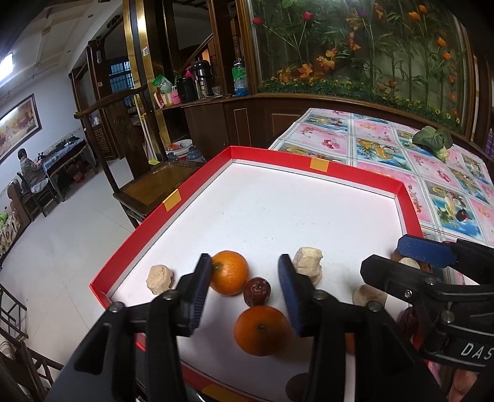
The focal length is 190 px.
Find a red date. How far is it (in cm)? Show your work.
Position in the image: (257, 291)
Edge pixels: (242, 294), (271, 288)
Apparent span = √((271 - 242)² + (294 - 288)²) = 30 px
Physical span ≈ 1.9 cm
Depth = focal length × physical span / apparent span = 190 × 1.9 / 30 = 12.0 cm
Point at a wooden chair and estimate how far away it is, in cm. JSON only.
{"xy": [148, 192], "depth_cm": 81.5}
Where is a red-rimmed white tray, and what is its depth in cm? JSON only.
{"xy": [358, 176], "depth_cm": 21.8}
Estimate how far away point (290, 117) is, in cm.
125.2
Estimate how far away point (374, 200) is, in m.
0.21
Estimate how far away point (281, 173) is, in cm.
25.8
